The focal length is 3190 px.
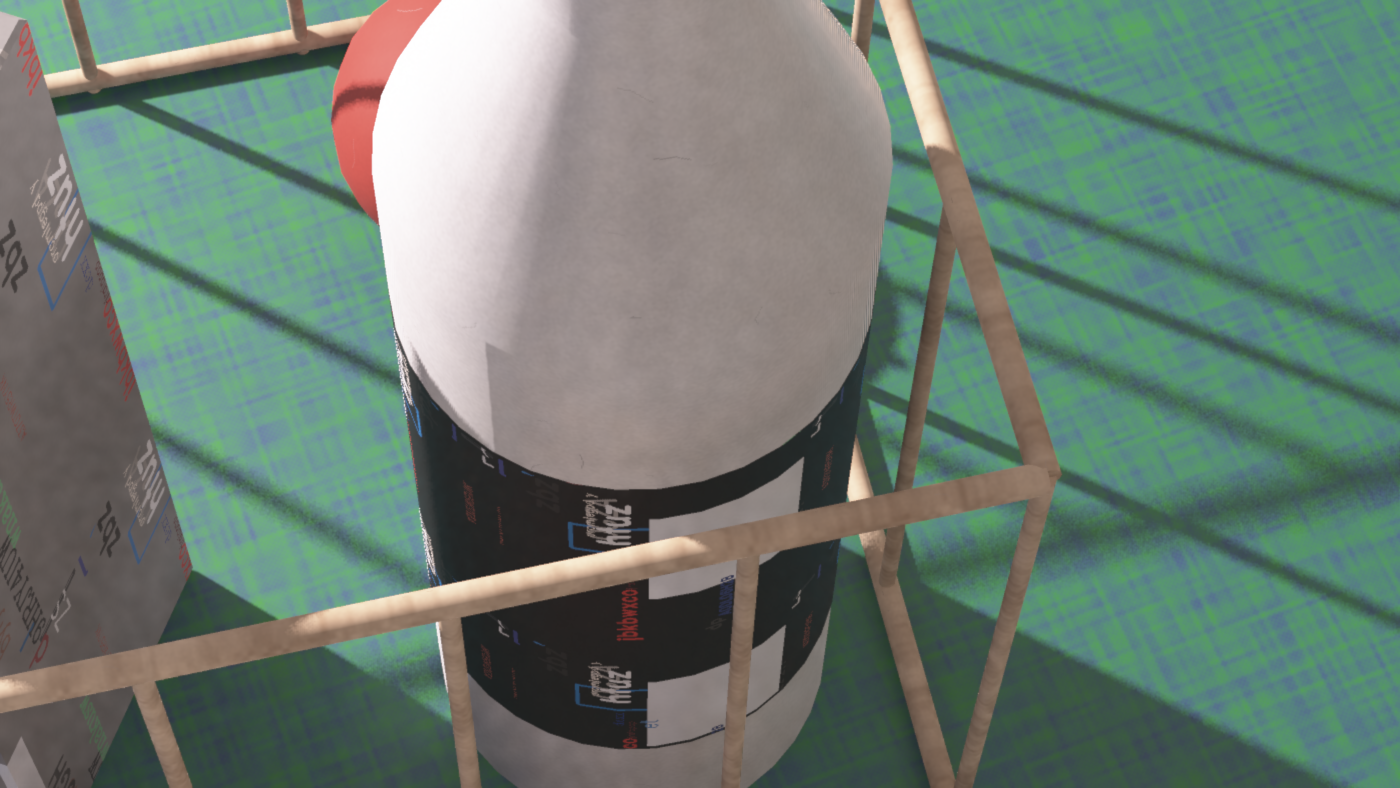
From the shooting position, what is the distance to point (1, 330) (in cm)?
49.1

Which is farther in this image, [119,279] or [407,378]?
[119,279]

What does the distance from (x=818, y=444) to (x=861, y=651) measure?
141 mm

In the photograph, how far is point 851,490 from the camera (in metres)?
0.64

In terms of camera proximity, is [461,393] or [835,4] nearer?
[461,393]

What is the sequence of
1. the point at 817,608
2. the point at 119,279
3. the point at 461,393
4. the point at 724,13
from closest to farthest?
1. the point at 724,13
2. the point at 461,393
3. the point at 817,608
4. the point at 119,279

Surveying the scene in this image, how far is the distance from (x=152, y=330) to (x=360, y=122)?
6.8 centimetres

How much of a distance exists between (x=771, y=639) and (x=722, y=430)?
9.5 cm

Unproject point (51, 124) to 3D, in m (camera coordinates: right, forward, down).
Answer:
(-0.098, 0.484, -0.041)

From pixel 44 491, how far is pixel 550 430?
11.1cm

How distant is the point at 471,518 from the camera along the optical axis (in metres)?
0.51

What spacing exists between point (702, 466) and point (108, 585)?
0.15 meters

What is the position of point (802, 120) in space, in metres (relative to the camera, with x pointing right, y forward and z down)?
(0.014, 0.437, -0.037)

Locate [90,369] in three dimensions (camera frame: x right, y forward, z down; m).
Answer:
(-0.103, 0.538, -0.004)

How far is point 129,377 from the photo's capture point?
0.56 meters

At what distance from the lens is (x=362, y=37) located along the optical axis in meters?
0.64

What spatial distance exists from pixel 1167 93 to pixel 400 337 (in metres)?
0.26

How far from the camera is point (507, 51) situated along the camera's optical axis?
16.65 inches

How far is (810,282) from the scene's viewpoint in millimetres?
450

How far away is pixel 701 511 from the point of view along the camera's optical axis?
0.49 metres

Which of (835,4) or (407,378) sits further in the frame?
(835,4)

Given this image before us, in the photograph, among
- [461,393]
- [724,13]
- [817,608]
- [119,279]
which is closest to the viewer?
[724,13]

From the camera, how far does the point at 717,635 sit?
539 mm
